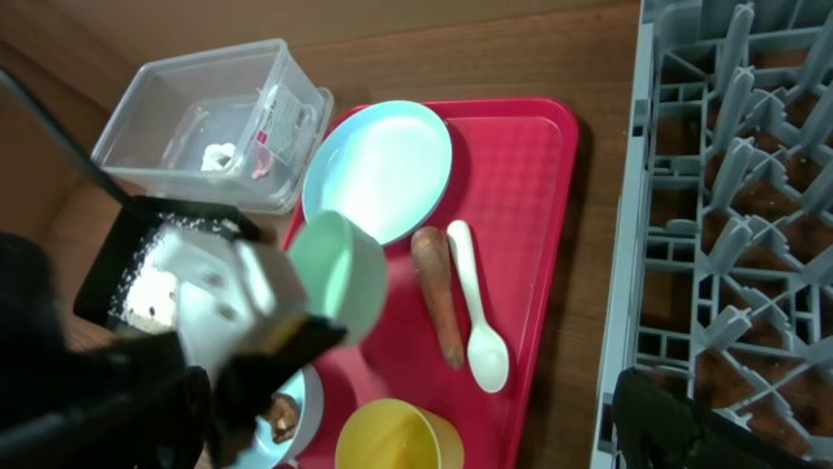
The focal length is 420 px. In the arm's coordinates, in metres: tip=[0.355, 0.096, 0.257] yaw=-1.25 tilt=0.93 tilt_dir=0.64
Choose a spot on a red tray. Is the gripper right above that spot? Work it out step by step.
Red tray: at (513, 134)
Going straight down, the gripper lands at: (552, 419)
Gap right in the image ≈ -0.003 m
Gap up in the image ≈ 0.263 m
Image right, in the arm's axes = (cos(yaw), sin(yaw)) = (cos(-1.25), sin(-1.25)) = (0.315, -0.949)
Image up, in the arm's axes = (-sin(yaw), cos(yaw)) = (0.949, 0.315)
Move = gap right * image right + gap up * image up = -0.003 * (0.315, -0.949) + 0.263 * (0.949, 0.315) = (0.249, 0.086) m
Goal = tip + move = (0.355, 0.096) + (0.249, 0.086) = (0.604, 0.182) m
Distance to move = sqrt(0.249^2 + 0.086^2) = 0.263 m
Lined up (within 0.02 m)? 0.263 >= 0.02, so no
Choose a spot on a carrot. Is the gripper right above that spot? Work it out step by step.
Carrot: at (430, 242)
Going straight down, the gripper lands at: (552, 419)
Gap right in the image ≈ -0.084 m
Gap up in the image ≈ 0.146 m
Image right, in the arm's axes = (cos(yaw), sin(yaw)) = (cos(-1.25), sin(-1.25)) = (0.315, -0.949)
Image up, in the arm's axes = (-sin(yaw), cos(yaw)) = (0.949, 0.315)
Move = gap right * image right + gap up * image up = -0.084 * (0.315, -0.949) + 0.146 * (0.949, 0.315) = (0.112, 0.126) m
Goal = tip + move = (0.355, 0.096) + (0.112, 0.126) = (0.467, 0.222) m
Distance to move = sqrt(0.112^2 + 0.126^2) = 0.169 m
Lined up (within 0.02 m)? 0.169 >= 0.02, so no
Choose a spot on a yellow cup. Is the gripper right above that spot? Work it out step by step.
Yellow cup: at (395, 437)
Going straight down, the gripper lands at: (552, 419)
Gap right in the image ≈ -0.112 m
Gap up in the image ≈ -0.012 m
Image right, in the arm's axes = (cos(yaw), sin(yaw)) = (cos(-1.25), sin(-1.25)) = (0.315, -0.949)
Image up, in the arm's axes = (-sin(yaw), cos(yaw)) = (0.949, 0.315)
Move = gap right * image right + gap up * image up = -0.112 * (0.315, -0.949) + (-0.012) * (0.949, 0.315) = (-0.047, 0.103) m
Goal = tip + move = (0.355, 0.096) + (-0.047, 0.103) = (0.308, 0.199) m
Distance to move = sqrt((-0.047)^2 + 0.103^2) = 0.113 m
Lined up (within 0.02 m)? 0.113 >= 0.02, so no
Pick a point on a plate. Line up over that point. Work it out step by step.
Plate: at (380, 167)
Going straight down, the gripper lands at: (552, 419)
Gap right in the image ≈ -0.155 m
Gap up in the image ≈ 0.264 m
Image right, in the arm's axes = (cos(yaw), sin(yaw)) = (cos(-1.25), sin(-1.25)) = (0.315, -0.949)
Image up, in the arm's axes = (-sin(yaw), cos(yaw)) = (0.949, 0.315)
Move = gap right * image right + gap up * image up = -0.155 * (0.315, -0.949) + 0.264 * (0.949, 0.315) = (0.202, 0.230) m
Goal = tip + move = (0.355, 0.096) + (0.202, 0.230) = (0.557, 0.326) m
Distance to move = sqrt(0.202^2 + 0.230^2) = 0.306 m
Already lined up (within 0.02 m)? 0.306 >= 0.02, so no
